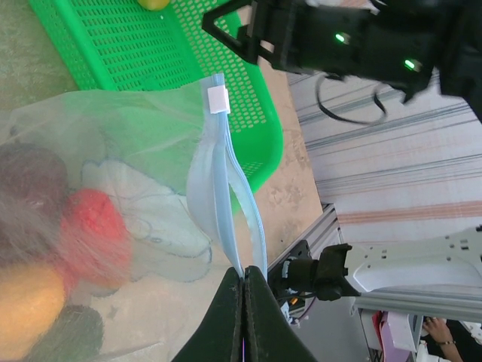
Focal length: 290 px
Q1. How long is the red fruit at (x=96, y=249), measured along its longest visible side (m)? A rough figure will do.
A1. 0.09 m

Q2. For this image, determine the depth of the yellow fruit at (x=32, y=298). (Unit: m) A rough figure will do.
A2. 0.24 m

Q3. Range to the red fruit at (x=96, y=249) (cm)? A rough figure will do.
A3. 29 cm

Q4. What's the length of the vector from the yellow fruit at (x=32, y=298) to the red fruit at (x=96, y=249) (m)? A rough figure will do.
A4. 0.06 m

